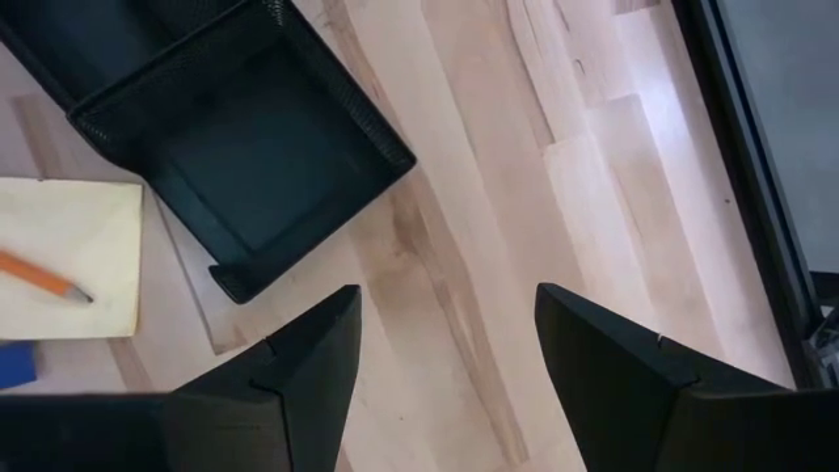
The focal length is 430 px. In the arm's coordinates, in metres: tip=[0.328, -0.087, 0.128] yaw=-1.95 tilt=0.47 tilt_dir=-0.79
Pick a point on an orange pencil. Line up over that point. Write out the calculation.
Orange pencil: pixel (45, 281)
Going straight down, the gripper lands at: (388, 282)
Offset right in the picture ≈ -0.167 m
Offset up in the picture ≈ 0.002 m
Picture right, in the arm's axes = (cos(yaw), sin(yaw)) = (cos(-1.95), sin(-1.95)) = (-0.370, -0.929)
Picture up, in the arm's axes = (-sin(yaw), cos(yaw)) = (0.929, -0.370)
Move = offset right × picture right + offset up × picture up = -0.167 × (-0.370, -0.929) + 0.002 × (0.929, -0.370) = (0.064, 0.154) m
Goal = tip + move = (0.328, -0.087) + (0.064, 0.154) = (0.392, 0.067) m
Distance to move = √(0.064² + 0.154²) = 0.167 m
Lined up before the move (within 0.02 m)? 0.167 ≥ 0.02, so no
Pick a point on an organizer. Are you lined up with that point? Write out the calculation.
Organizer: pixel (205, 91)
Going straight down, the gripper lands at: (388, 282)
Offset right in the picture ≈ -0.100 m
Offset up in the picture ≈ 0.101 m
Picture right, in the arm's axes = (cos(yaw), sin(yaw)) = (cos(-1.95), sin(-1.95)) = (-0.370, -0.929)
Picture up, in the arm's axes = (-sin(yaw), cos(yaw)) = (0.929, -0.370)
Move = offset right × picture right + offset up × picture up = -0.100 × (-0.370, -0.929) + 0.101 × (0.929, -0.370) = (0.131, 0.056) m
Goal = tip + move = (0.328, -0.087) + (0.131, 0.056) = (0.459, -0.031) m
Distance to move = √(0.131² + 0.056²) = 0.142 m
Lined up (within 0.02 m)? 0.142 ≥ 0.02, so no
